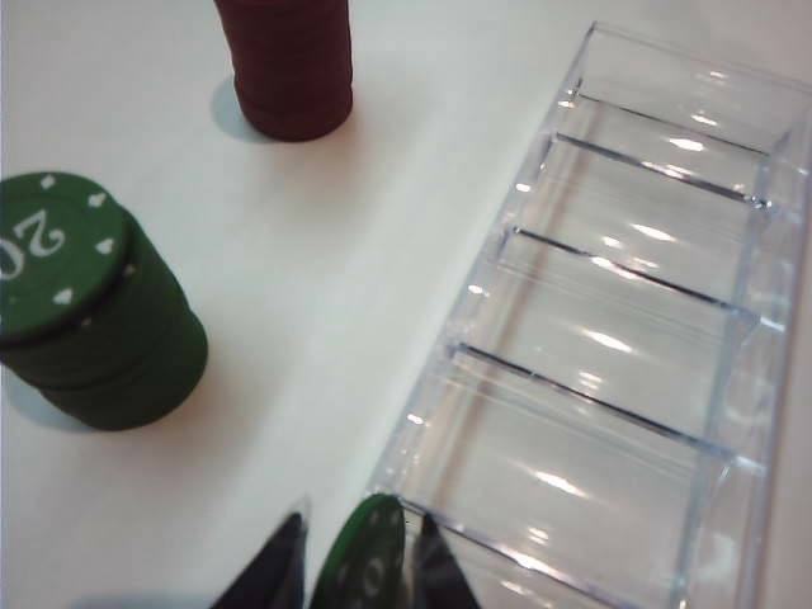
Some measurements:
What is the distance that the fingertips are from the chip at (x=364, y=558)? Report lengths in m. about 0.014 m
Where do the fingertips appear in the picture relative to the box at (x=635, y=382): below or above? below
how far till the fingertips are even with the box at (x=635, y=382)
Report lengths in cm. about 6.4 cm
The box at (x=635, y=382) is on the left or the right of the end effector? right
